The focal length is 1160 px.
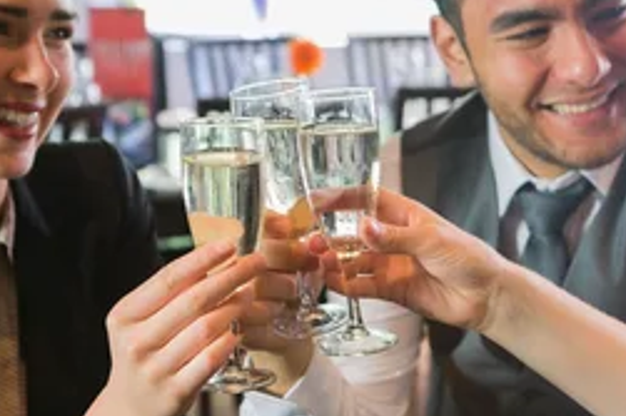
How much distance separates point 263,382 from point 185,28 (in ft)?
15.0

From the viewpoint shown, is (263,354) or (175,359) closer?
(175,359)

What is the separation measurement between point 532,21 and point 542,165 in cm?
17

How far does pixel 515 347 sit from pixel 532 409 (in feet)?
0.87

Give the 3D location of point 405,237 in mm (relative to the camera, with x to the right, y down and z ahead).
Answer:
(84, 27, 1052)

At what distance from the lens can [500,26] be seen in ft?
4.07

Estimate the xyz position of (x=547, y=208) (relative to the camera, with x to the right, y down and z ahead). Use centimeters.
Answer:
(26, 0, 129)

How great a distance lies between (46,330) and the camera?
130cm

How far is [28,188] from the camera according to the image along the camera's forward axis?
1.36 metres

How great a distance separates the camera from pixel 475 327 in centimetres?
111

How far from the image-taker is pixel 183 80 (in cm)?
535

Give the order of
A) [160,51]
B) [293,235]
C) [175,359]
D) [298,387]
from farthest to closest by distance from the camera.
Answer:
[160,51], [298,387], [293,235], [175,359]

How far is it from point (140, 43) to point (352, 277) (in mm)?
1909

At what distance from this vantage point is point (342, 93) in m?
0.97

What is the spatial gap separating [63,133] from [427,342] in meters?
1.64

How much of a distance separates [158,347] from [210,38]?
4199mm

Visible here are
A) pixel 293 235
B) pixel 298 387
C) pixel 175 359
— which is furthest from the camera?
pixel 298 387

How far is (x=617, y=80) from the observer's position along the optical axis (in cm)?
124

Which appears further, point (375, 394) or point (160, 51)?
point (160, 51)

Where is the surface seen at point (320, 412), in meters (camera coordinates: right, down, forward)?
(0.01, 0.22, 1.26)

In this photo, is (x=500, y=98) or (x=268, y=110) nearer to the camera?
(x=268, y=110)

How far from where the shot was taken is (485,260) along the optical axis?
1.07 m

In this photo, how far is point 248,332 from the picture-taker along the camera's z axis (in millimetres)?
1120
